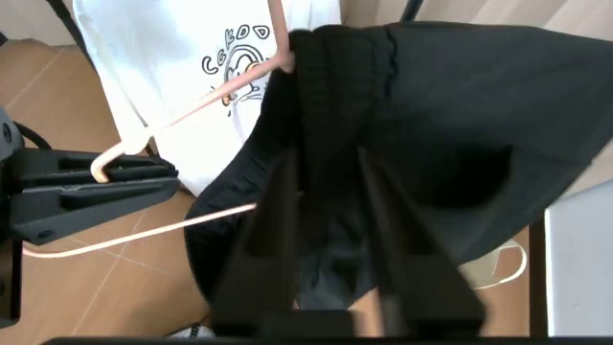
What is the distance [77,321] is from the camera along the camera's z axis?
1.086 metres

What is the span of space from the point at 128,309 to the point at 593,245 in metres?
1.754

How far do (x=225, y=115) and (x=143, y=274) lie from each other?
847 mm

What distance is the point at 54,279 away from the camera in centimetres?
113.8

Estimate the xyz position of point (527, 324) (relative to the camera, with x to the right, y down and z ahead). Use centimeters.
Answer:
(91.9, 63.0, 127.0)

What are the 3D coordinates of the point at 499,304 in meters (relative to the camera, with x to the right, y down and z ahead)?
(0.820, 0.557, 1.295)

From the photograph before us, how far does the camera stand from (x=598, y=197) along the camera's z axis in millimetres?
1228

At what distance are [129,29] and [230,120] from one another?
27.5 centimetres

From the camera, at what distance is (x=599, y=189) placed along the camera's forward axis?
1.244 metres

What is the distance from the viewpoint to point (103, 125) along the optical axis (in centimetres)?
147.2

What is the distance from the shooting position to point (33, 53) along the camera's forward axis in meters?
1.567

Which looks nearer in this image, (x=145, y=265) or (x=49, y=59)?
(x=145, y=265)

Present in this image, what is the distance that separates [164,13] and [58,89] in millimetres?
1435

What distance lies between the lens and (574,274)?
1.182m

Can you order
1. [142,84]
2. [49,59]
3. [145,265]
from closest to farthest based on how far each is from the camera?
[142,84]
[145,265]
[49,59]

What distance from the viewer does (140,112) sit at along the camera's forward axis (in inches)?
23.05

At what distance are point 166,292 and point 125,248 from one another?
0.805 feet

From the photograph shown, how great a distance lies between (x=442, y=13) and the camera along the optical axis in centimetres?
84.0

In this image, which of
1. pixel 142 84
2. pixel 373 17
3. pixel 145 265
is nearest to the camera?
pixel 142 84

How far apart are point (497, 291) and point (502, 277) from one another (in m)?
0.323

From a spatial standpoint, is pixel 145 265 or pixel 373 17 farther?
pixel 145 265

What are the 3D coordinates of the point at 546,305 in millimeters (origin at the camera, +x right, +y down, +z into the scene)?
(968, 534, 1231)

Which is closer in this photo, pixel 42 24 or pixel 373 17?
pixel 373 17
